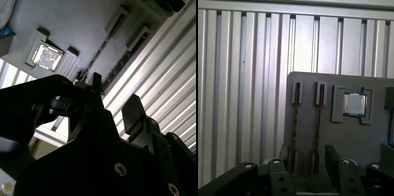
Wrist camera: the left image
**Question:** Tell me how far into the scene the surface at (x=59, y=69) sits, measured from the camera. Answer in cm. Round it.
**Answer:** 25 centimeters

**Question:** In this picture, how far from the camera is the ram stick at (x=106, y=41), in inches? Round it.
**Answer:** 9 inches

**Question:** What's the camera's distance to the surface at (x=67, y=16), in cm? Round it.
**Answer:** 21 centimeters

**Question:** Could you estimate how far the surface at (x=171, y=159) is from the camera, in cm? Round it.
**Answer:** 8 centimeters

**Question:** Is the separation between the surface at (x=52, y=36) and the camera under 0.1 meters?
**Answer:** No

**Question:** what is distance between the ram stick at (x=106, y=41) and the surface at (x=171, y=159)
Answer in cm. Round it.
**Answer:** 18 centimeters

